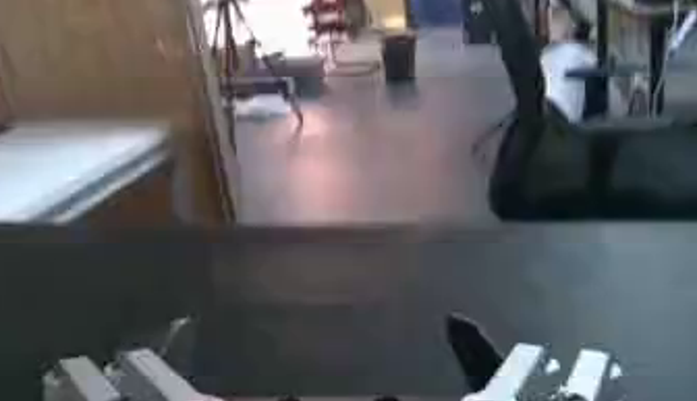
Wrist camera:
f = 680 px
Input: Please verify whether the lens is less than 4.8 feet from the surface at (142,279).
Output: Yes
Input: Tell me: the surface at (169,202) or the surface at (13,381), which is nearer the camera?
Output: surface at (13,381)
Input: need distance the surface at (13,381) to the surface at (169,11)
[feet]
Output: 3.6
